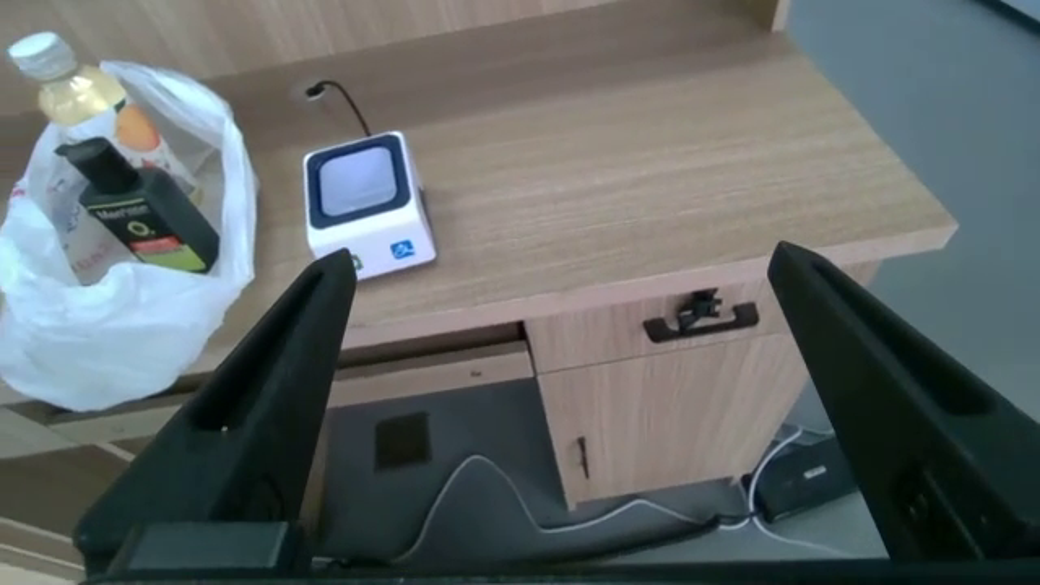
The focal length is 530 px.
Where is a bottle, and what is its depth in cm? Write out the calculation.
Location: (135, 200)
Endpoints: (112, 232), (166, 174)
Size in the image = √((166 − 112)² + (232 − 174)²) = 79 px
Actual size ≈ 7.0 cm
Depth = focal length × actual size ÷ size in the image = 530 × 7.0 ÷ 79 = 47.0 cm
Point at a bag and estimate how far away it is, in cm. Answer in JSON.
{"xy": [109, 319], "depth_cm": 34.2}
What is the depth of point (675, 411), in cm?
74.3
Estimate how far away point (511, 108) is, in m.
0.607
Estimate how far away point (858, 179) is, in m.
0.489
